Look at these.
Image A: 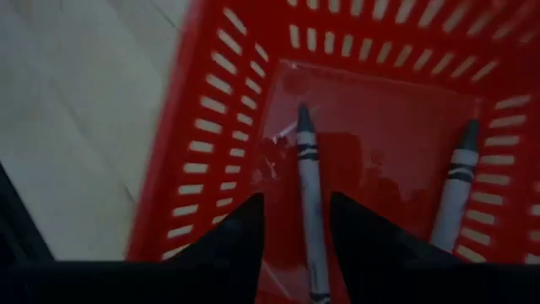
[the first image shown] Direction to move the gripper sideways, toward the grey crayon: right.
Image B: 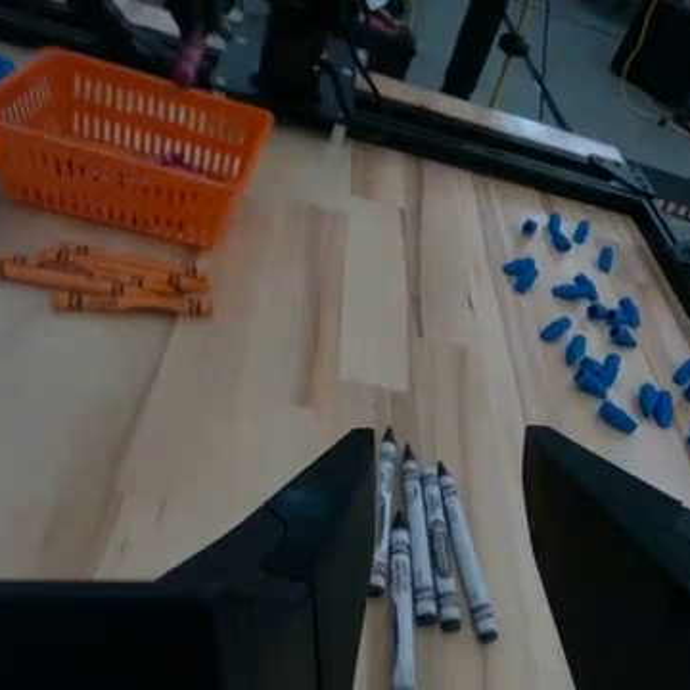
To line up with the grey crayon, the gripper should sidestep right.
